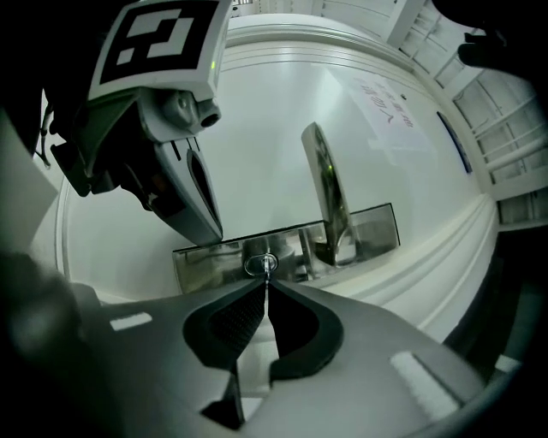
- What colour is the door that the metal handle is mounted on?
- The door is white.
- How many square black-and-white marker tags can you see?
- There is one black-and-white marker tag, at the upper left.
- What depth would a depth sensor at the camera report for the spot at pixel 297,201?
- Around 0.168m.
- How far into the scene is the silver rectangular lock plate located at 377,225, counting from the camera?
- Around 0.153m.
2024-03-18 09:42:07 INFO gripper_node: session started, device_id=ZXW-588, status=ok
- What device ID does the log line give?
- The device ID in the log line is ZXW-588.
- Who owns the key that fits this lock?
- I can't tell from the photo who owns the key.
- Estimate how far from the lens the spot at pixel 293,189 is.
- Around 0.170m.
